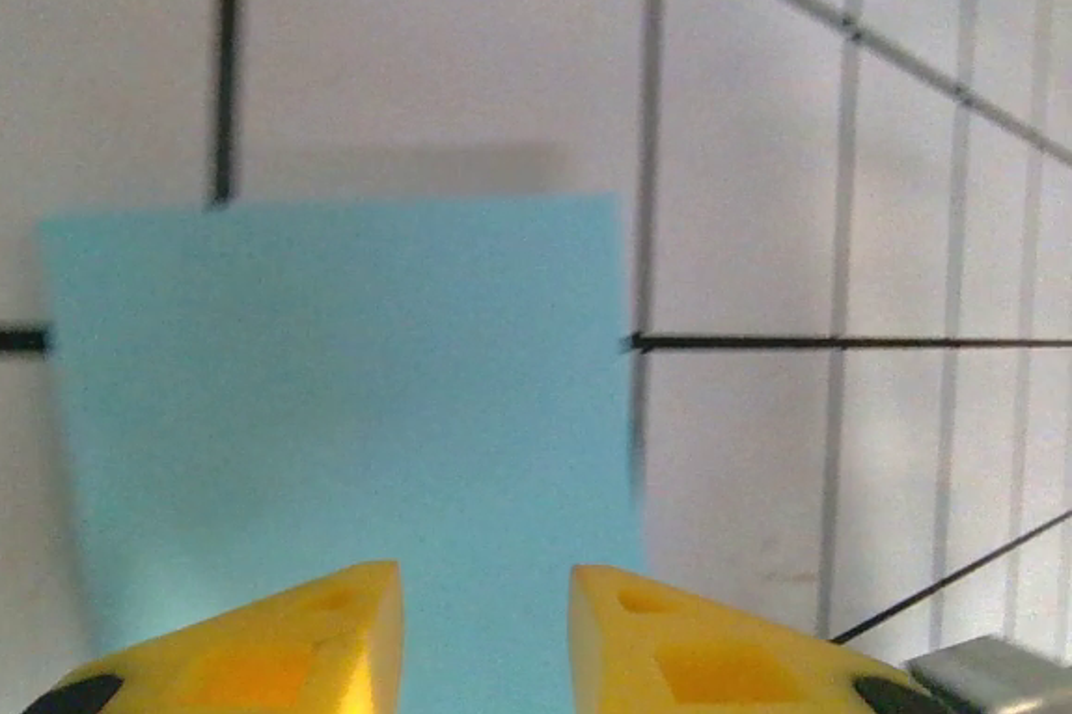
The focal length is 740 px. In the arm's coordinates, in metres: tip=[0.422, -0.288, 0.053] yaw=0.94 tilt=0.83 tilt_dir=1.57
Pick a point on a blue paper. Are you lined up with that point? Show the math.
Blue paper: at (312, 390)
Where the gripper would land if lowered vertically: (328, 532)
Gap right in the picture: about -0.004 m
Gap up in the picture: about 0.023 m
Picture right, in the arm's axes = (cos(yaw), sin(yaw)) = (cos(0.94), sin(0.94)) = (0.590, 0.808)
Picture up, in the arm's axes = (-sin(yaw), cos(yaw)) = (-0.808, 0.590)
Move = gap right * picture right + gap up * picture up = -0.004 * (0.590, 0.808) + 0.023 * (-0.808, 0.590) = (-0.021, 0.010) m
Goal = tip + move = (0.422, -0.288) + (-0.021, 0.010) = (0.401, -0.278) m
Length of the move = sqrt((-0.021)^2 + 0.010^2) = 0.023 m
Lined up (within 0.02 m)? 0.023 >= 0.02, so no
